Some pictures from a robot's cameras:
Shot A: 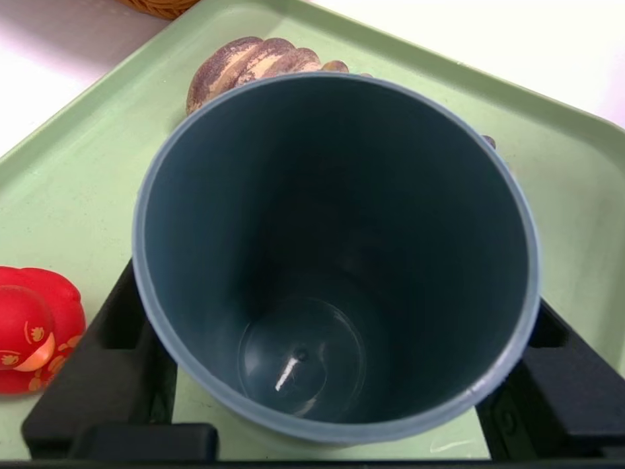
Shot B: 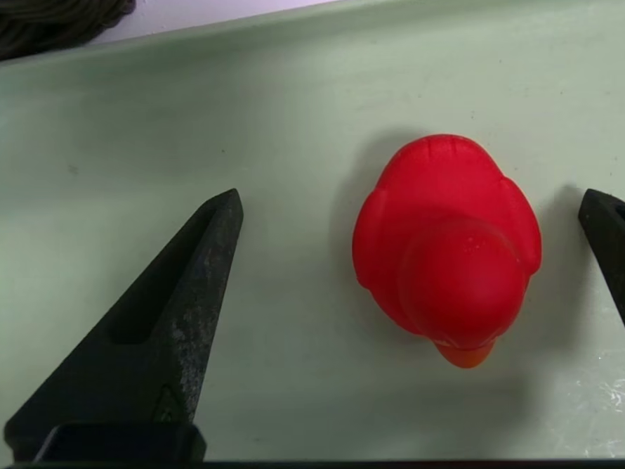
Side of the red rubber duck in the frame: right.
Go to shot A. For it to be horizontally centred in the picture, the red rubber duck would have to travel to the right.
